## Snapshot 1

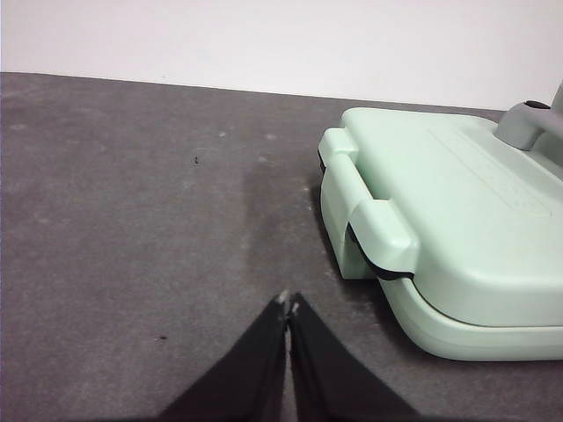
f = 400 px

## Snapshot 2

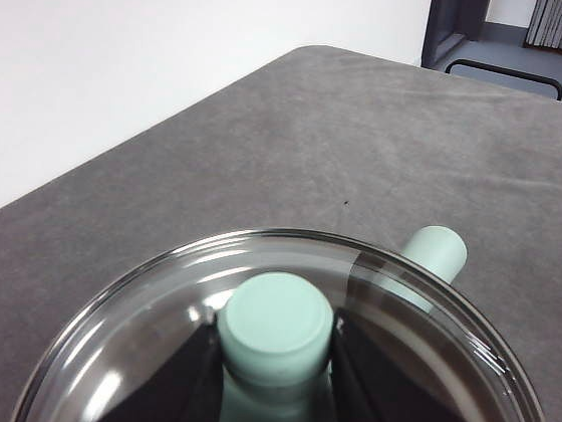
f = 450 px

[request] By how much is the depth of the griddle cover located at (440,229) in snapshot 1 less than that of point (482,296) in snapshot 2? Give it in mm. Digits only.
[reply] 156
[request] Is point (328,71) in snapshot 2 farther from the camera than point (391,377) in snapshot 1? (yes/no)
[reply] Yes.
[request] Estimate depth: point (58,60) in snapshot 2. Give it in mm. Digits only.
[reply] 473
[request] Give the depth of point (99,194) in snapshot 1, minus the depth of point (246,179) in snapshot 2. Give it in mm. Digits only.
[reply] -145
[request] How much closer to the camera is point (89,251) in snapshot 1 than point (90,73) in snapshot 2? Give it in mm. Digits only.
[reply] 205
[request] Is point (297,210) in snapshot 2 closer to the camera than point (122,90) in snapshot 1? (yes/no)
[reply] Yes.
